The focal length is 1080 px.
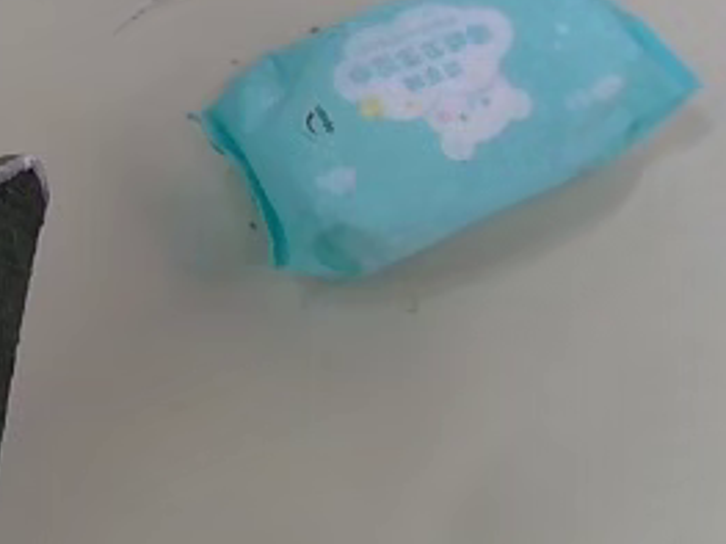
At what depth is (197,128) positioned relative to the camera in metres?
0.228

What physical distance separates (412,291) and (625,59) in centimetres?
6.7

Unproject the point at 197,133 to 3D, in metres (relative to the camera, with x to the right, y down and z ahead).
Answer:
(-0.035, -0.030, 0.227)

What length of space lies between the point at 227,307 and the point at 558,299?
6.3 centimetres

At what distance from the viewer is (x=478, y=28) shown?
0.726 feet

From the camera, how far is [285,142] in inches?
8.01

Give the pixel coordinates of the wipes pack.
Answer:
[448, 106]

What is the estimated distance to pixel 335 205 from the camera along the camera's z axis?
201 mm

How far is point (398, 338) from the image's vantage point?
205mm

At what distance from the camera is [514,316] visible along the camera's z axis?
208 mm

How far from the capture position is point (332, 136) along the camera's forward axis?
0.670 ft

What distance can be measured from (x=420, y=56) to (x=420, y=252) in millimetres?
39

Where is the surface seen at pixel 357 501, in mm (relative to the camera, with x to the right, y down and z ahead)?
(-1, 38, 187)

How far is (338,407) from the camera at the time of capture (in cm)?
19.6
